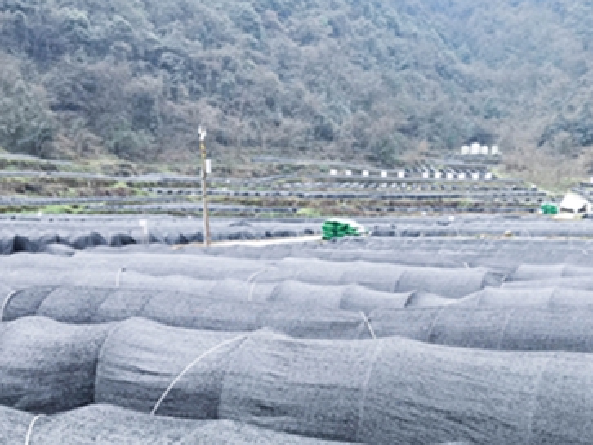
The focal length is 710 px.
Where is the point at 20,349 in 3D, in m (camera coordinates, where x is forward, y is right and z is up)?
(7.86, -2.87, -1.35)

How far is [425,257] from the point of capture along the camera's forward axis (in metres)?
17.6

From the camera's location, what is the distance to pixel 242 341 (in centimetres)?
711

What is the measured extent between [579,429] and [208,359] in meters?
3.57

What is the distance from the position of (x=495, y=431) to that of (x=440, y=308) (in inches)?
144

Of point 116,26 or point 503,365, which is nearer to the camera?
point 503,365

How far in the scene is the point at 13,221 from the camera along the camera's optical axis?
1376 inches

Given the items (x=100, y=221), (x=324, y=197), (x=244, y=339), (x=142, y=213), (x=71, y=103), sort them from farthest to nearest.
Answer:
(x=71, y=103) → (x=324, y=197) → (x=142, y=213) → (x=100, y=221) → (x=244, y=339)

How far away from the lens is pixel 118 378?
24.1ft

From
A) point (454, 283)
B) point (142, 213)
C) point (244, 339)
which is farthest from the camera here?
point (142, 213)

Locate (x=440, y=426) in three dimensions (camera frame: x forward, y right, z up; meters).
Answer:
(5.84, 1.22, -1.73)

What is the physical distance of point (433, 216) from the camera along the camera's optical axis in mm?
47043

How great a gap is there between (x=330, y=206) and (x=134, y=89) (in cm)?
3193

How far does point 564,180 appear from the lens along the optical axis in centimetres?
7278

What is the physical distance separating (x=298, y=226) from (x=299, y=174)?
31.4 m

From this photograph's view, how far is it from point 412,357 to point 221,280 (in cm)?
793

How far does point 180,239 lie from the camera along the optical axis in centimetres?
3008

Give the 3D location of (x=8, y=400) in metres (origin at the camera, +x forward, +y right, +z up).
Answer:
(7.65, -2.93, -1.84)

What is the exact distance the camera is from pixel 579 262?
17.0m

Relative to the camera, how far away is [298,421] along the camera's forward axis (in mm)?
6384

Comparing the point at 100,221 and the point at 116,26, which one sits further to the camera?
the point at 116,26

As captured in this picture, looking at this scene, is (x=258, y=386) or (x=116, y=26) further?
(x=116, y=26)

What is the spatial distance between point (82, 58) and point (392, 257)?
222ft
